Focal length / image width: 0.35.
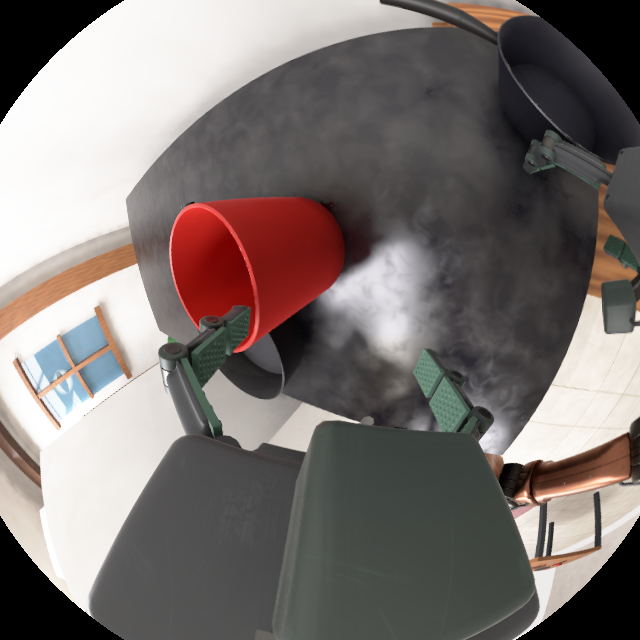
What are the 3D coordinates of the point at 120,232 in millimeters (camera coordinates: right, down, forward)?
(-2610, -1145, 1980)

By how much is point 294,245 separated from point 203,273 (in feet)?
0.507

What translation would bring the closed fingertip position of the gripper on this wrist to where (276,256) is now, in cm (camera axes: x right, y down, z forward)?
(-5.0, -7.1, 1.2)

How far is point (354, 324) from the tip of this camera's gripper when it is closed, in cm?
17.8

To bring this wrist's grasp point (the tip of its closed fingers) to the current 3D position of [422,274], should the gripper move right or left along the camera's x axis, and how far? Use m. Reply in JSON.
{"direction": "right", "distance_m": 0.114}

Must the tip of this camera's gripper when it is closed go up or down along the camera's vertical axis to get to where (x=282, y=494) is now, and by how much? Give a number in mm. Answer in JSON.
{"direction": "down", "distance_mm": 17}

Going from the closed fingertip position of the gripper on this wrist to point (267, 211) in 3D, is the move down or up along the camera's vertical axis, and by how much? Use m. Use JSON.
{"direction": "up", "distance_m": 0.119}

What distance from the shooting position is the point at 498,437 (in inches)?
11.05

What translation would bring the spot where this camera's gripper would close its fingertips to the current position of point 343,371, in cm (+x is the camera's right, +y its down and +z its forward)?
(2.9, 7.6, 22.9)

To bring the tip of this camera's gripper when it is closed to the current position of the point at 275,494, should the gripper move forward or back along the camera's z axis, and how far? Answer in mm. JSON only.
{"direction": "back", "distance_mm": 136}

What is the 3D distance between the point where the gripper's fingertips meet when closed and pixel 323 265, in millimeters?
113

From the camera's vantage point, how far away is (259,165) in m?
0.297

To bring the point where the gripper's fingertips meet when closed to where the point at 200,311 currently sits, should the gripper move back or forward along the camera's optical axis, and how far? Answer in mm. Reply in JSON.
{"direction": "forward", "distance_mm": 96}

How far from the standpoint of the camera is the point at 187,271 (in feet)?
0.836

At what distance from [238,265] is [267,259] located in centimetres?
17.8

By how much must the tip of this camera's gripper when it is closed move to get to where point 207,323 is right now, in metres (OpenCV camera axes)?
(-0.081, -0.015, -0.046)

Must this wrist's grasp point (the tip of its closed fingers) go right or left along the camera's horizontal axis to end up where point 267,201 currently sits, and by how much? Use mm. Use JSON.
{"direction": "left", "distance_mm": 68}

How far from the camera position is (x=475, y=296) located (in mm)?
231

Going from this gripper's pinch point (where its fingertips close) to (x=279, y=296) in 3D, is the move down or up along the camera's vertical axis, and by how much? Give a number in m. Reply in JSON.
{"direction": "up", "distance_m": 0.038}

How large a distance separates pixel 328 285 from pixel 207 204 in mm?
186
